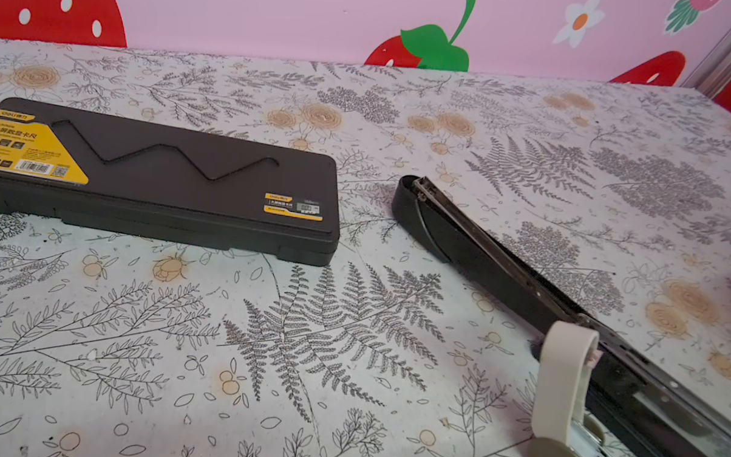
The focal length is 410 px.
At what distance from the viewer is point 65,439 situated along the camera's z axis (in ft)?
0.496

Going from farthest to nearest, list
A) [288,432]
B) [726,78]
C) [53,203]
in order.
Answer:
[726,78], [53,203], [288,432]

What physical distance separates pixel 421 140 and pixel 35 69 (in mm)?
366

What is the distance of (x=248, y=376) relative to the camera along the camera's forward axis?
20.4 cm

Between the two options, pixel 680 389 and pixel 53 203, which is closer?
pixel 53 203

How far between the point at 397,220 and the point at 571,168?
227 mm

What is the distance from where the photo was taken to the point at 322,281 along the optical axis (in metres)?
0.267

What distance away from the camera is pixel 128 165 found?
0.811ft

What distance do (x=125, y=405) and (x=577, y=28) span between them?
69.4 cm

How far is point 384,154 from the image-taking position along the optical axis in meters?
0.396

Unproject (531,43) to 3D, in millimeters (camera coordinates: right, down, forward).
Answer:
(207, -223, 641)

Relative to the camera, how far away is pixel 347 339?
242mm

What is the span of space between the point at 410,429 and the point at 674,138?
54.1 centimetres

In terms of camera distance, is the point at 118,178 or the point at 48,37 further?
the point at 48,37

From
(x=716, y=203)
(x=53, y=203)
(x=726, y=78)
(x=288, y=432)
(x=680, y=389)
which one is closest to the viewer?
(x=288, y=432)

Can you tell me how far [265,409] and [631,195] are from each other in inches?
16.43

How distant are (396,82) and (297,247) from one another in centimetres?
30.5

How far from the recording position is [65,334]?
0.598 ft

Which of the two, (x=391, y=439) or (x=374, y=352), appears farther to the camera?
(x=374, y=352)

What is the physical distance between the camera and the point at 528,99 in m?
0.572

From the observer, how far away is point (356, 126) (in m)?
0.416

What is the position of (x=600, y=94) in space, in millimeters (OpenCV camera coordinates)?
(293, -156, 646)

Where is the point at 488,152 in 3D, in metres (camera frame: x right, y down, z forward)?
(0.113, -0.066, 0.451)
